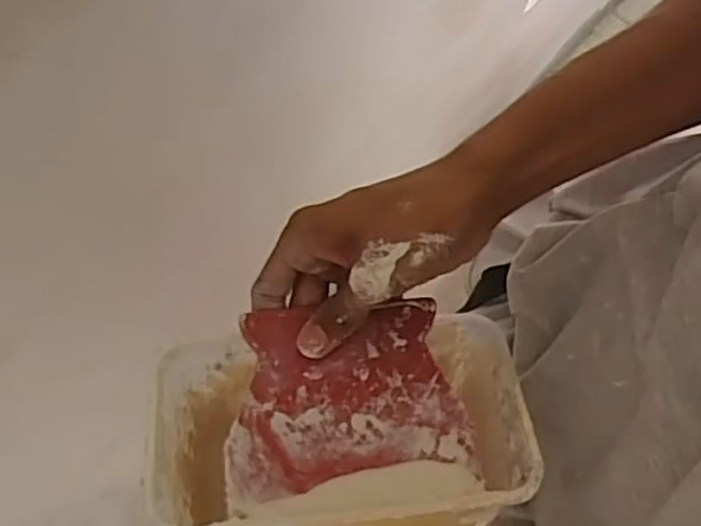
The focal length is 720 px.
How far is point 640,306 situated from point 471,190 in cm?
10.3

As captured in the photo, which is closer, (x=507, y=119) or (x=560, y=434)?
(x=507, y=119)

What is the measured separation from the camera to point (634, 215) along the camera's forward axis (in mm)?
390

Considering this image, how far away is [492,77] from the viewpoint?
153.6 centimetres

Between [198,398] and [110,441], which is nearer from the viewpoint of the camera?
[198,398]

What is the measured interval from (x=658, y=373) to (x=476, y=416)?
0.134m

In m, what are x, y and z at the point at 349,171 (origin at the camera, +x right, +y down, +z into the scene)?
(-0.001, -0.152, 1.197)

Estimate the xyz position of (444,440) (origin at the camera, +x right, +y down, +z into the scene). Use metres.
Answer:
(0.048, 0.090, 0.367)

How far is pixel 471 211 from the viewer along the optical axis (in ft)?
1.132

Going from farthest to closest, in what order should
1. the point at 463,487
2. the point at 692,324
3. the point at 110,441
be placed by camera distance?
the point at 110,441
the point at 463,487
the point at 692,324

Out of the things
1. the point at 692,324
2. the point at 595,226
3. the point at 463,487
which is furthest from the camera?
the point at 595,226

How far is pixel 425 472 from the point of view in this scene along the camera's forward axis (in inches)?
14.17

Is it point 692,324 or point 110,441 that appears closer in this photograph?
point 692,324

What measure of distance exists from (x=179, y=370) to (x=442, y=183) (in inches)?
7.40

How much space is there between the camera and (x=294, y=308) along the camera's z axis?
1.283 ft

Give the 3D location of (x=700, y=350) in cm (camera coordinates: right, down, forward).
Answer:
(15.3, 3.8, 31.6)

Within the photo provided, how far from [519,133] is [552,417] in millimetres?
168

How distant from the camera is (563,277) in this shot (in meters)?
0.417

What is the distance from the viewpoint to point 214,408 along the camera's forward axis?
452 mm

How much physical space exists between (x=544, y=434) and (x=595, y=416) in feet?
0.151

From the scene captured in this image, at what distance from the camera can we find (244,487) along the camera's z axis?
13.91 inches

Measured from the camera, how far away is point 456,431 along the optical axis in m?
0.369

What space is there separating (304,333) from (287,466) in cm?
6.7
